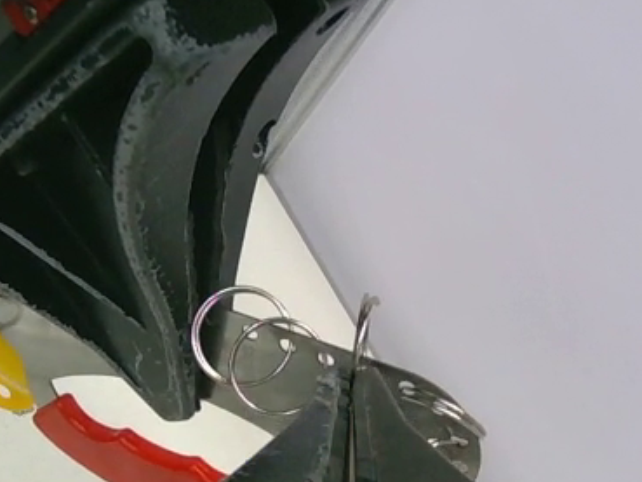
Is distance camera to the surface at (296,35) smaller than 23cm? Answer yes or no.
yes
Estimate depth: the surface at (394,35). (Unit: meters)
about 0.924m
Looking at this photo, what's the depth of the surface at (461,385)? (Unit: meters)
about 0.802m
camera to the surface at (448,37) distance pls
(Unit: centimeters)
about 86.5cm
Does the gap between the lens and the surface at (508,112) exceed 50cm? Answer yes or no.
yes
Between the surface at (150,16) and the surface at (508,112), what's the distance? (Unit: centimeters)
about 75.5cm
